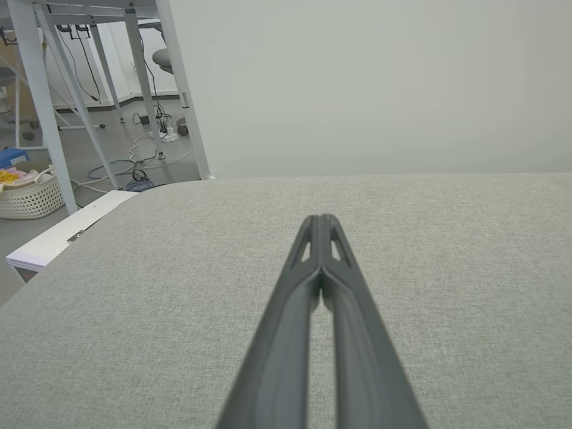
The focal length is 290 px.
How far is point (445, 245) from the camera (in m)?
0.303
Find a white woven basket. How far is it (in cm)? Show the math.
Location: (29, 201)
Endpoints: (18, 187), (31, 218)
Apparent size = sqrt((31 - 18)**2 + (218 - 187)**2) = 34 px
Physical size ~ 12.9 cm
Depth = focal length * physical size / apparent size = 290 * 12.9 / 34 = 110.0 cm
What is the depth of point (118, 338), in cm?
24.0
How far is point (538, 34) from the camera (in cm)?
53.6
